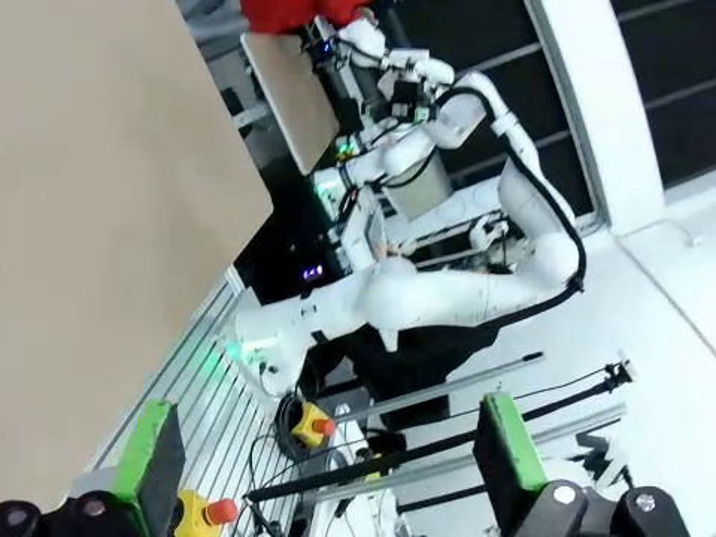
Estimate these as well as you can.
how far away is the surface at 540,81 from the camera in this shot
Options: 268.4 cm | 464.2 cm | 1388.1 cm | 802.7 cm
464.2 cm
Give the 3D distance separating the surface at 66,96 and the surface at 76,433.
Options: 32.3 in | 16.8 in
16.8 in
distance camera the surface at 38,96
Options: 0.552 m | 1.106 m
0.552 m
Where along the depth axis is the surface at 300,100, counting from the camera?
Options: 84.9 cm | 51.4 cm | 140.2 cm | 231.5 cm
231.5 cm
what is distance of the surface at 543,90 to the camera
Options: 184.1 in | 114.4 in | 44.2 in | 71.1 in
184.1 in
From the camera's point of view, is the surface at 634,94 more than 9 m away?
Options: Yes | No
No
